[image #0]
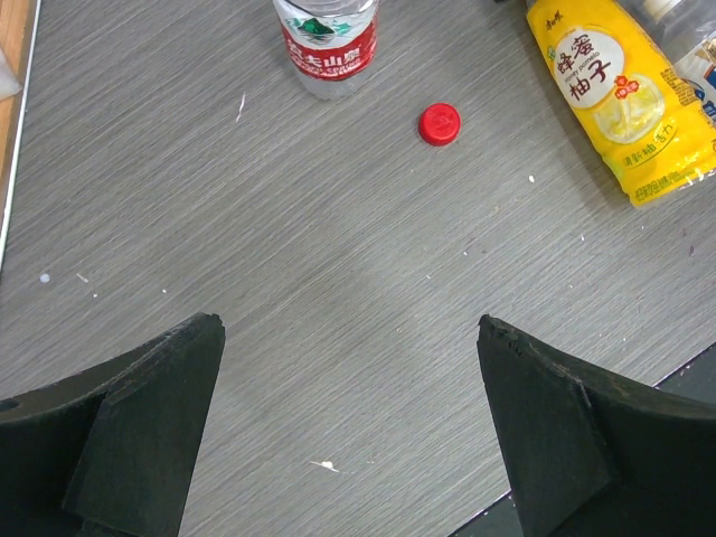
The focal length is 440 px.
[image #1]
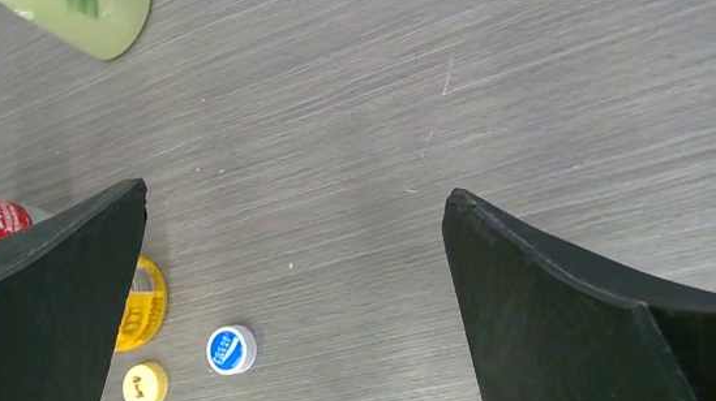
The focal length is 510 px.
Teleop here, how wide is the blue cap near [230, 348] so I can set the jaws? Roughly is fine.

The blue cap near [230, 348]: about 34 millimetres.

